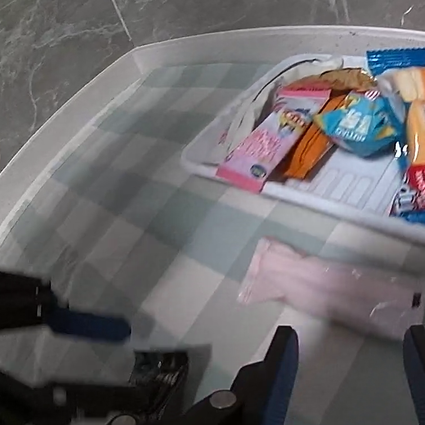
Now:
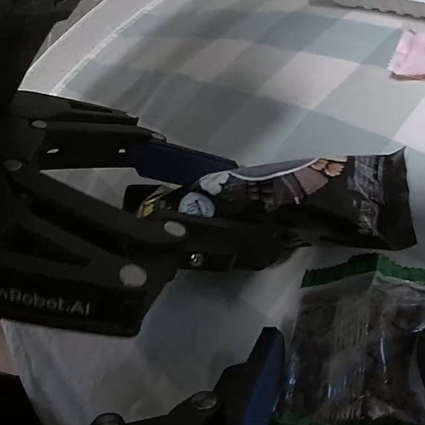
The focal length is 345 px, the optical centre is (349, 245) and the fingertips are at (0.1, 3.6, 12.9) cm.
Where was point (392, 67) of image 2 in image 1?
[242, 296]
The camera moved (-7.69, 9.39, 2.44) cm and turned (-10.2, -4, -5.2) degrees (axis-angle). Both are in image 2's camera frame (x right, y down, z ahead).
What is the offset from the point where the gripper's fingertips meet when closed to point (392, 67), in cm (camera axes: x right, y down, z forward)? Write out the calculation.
Match in image 1: (242, 296)
Lens distortion: too large to triangulate
Depth by eye ~ 18.1 cm
Right of the camera ~ 2.5 cm
Down from the camera ~ -10.4 cm
Offset = (right, down, depth) - fingertips = (2.5, -10.4, 18.1) - (0.1, 3.6, 12.9) = (2.4, -14.0, 5.2) cm
Would the fingertips close on that exact spot? no
